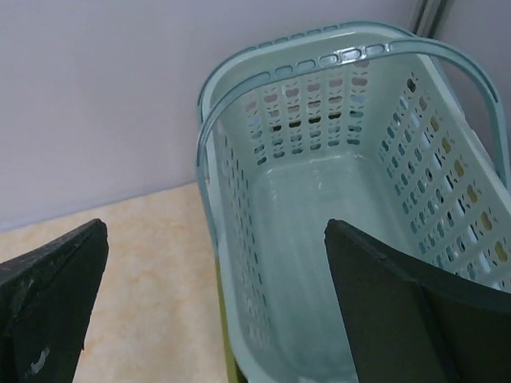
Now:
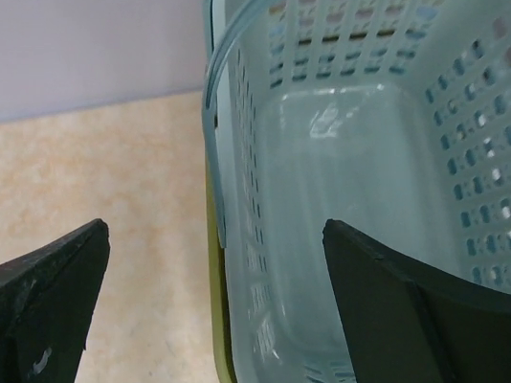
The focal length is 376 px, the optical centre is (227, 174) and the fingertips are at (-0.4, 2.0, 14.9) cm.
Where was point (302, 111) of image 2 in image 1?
[286, 179]
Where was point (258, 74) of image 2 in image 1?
[246, 154]
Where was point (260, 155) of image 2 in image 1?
[255, 215]
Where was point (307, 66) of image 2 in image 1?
[283, 145]
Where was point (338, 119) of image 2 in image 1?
[314, 182]
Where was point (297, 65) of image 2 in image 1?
[275, 145]
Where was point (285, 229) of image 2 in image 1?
[284, 276]
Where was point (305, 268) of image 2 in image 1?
[304, 307]
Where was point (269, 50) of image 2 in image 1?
[250, 136]
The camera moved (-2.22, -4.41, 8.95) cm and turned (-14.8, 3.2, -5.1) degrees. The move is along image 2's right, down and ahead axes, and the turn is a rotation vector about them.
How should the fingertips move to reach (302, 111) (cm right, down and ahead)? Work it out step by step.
In image 1: (286, 179)
Lens distortion: small
Without the rotation = (286, 179) rotated by (14.8, -3.2, 5.1) degrees = (270, 85)
Shift in x = 270 − 302 = -32 px
Pixels from centre = 270 − 227 = 43 px
Depth = (focal length × move right − pixels from centre × move ahead) / shift = (376 × (-2.22) − 43 × 8.95) / (-32) = (-834.72 − 384.85) / (-32) = -1219.57 / (-32) = 38.1 cm
Right of the camera = (x − centre x) × depth / focal length = (302 − 227) × 38.1 / 376 = 7.6 cm
Down from the camera = (y − centre y) × depth / focal length = (111 − 174) × 38.1 / 376 = -6.4 cm
Offset = (right, down, depth) − fingertips = (7.6, -6.4, 38.1) − (-0.4, 2.0, 14.9) = (8.0, -8.4, 23.2) cm
Would the fingertips close on that exact spot? no
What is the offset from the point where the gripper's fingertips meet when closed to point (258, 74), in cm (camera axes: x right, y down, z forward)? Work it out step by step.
In image 1: (246, 154)
Lens distortion: small
Without the rotation = (246, 154) rotated by (14.8, -3.2, 5.1) degrees = (232, 54)
Shift in x = 232 − 258 = -26 px
Pixels from centre = 232 − 227 = 5 px
Depth = (focal length × move right − pixels from centre × move ahead) / shift = (376 × (-2.22) − 5 × 8.95) / (-26) = (-834.72 − 44.75) / (-26) = -879.47 / (-26) = 33.8 cm
Right of the camera = (x − centre x) × depth / focal length = (258 − 227) × 33.8 / 376 = 2.8 cm
Down from the camera = (y − centre y) × depth / focal length = (74 − 174) × 33.8 / 376 = -9.0 cm
Offset = (right, down, depth) − fingertips = (2.8, -9.0, 33.8) − (-0.4, 2.0, 14.9) = (3.2, -11.0, 18.9) cm
Would the fingertips close on that exact spot? no
